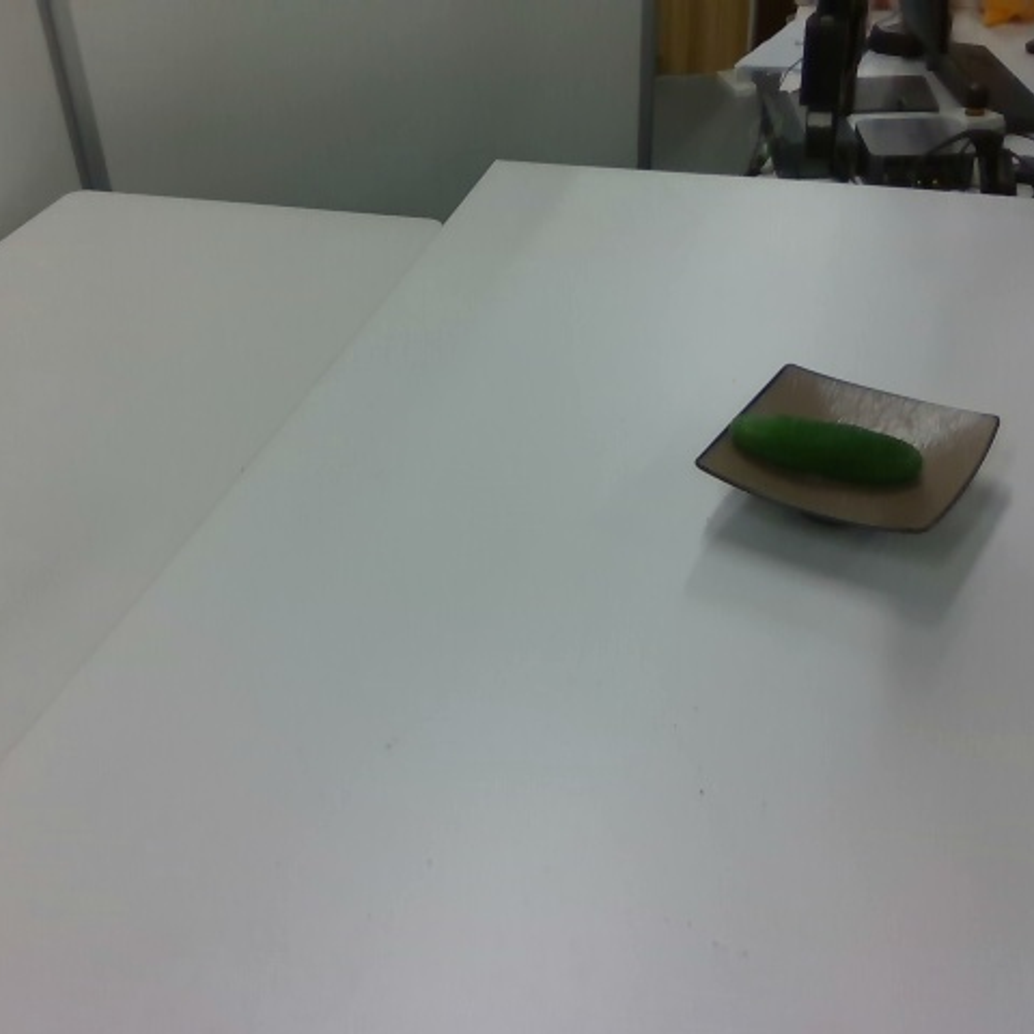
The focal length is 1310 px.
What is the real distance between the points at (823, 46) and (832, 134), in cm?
7.2
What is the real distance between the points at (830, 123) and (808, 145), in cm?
2.0
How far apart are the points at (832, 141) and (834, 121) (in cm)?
1.4
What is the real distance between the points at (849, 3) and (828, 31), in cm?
4.1
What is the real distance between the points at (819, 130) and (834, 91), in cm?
3.9
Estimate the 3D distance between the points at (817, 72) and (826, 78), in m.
0.038
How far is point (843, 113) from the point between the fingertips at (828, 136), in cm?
4.4
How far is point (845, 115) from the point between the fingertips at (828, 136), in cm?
4.4
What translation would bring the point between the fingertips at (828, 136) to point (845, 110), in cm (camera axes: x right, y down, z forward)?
2.2, -2.8, 2.7
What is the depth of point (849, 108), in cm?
103.0
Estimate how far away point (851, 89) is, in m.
1.021
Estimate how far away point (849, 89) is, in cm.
102.1
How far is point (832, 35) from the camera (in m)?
0.898
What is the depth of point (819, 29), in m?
0.900
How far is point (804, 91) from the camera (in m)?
0.922
